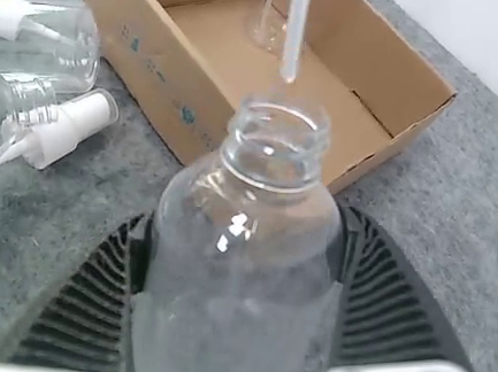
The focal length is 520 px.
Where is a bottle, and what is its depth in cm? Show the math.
Position in the image: (238, 293)
Edge pixels: (152, 238), (330, 258)
Size in pixels = sqrt((330 - 152)^2 + (258 - 238)^2) = 179 px
Real size ≈ 4.0 cm
Distance = focal length * real size / size in pixels = 520 * 4.0 / 179 = 11.6 cm
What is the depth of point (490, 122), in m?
0.456
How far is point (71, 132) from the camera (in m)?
0.230
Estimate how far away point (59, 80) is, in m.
0.255
